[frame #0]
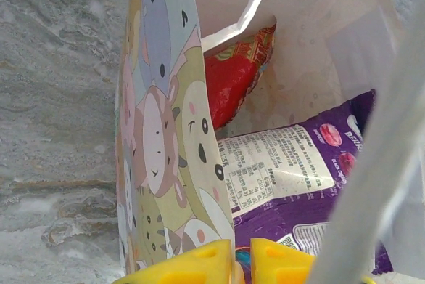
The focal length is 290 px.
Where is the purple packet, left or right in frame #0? Right.
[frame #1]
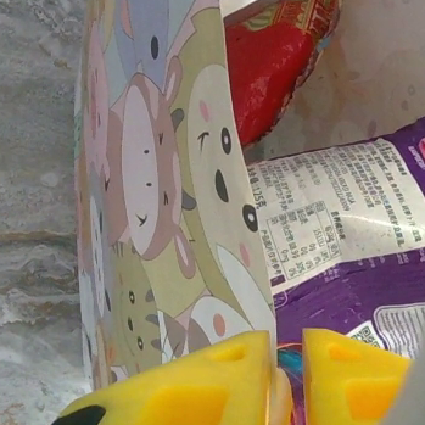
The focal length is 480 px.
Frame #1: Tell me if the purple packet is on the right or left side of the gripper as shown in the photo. Right.
